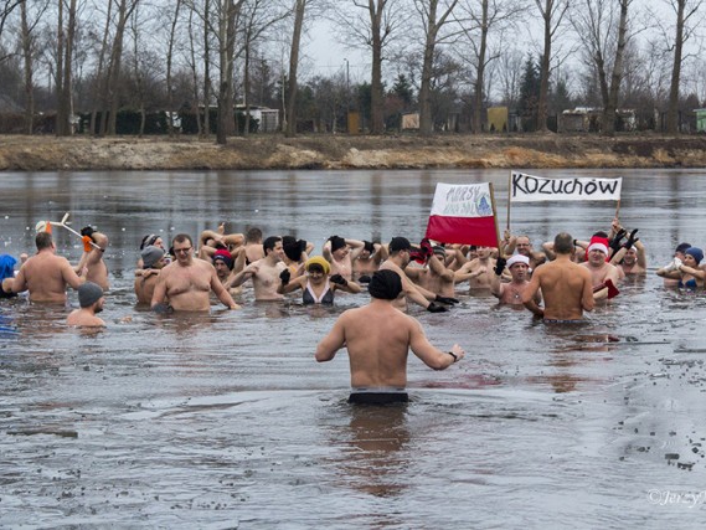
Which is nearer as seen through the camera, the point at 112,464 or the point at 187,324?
the point at 112,464

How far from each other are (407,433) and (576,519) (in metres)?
2.25

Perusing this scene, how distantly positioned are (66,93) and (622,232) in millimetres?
50671

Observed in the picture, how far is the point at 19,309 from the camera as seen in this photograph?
17144mm

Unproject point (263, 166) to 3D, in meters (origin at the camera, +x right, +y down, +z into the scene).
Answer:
(-3.86, -4.24, 60.46)

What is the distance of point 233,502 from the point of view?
851 cm

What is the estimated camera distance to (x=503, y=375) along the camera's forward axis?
41.3 ft

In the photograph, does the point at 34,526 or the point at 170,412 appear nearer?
the point at 34,526

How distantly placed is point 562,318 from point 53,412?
647 cm

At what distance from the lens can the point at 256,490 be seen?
28.7ft

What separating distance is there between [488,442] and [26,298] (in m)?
9.75

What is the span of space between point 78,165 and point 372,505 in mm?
50068

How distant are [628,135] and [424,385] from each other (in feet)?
194

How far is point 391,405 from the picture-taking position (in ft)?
35.8

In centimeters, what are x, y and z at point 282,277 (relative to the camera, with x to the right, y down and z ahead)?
(-90, 16, 1781)

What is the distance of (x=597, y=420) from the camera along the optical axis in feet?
34.5

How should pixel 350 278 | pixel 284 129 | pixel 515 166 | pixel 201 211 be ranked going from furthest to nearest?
pixel 284 129, pixel 515 166, pixel 201 211, pixel 350 278

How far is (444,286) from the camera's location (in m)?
18.0

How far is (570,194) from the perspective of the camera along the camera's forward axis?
822 inches

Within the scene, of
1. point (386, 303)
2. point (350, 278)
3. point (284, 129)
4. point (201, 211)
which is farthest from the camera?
point (284, 129)

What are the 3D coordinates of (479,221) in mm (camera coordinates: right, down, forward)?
(1738, -596, 19184)

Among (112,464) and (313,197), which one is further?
(313,197)

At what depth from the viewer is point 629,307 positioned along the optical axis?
1807cm
